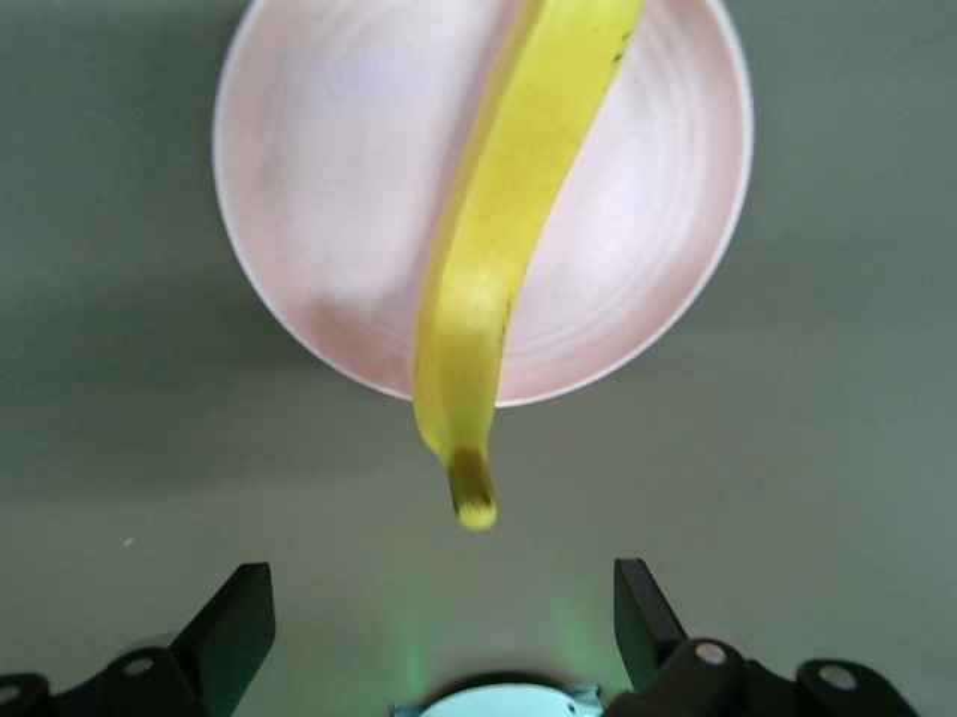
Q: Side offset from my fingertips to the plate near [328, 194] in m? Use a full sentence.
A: In the left-right direction, the plate near [328, 194] is displaced from the claw by 0.050 metres to the left.
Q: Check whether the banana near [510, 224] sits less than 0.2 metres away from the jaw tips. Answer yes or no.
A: yes
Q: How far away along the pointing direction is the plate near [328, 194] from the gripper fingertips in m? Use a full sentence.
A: Looking down the gripper's axis, the fingertips are behind the plate near [328, 194] by 0.081 metres.
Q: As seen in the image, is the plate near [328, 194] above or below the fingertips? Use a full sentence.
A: The plate near [328, 194] appears above the fingertips in the image.
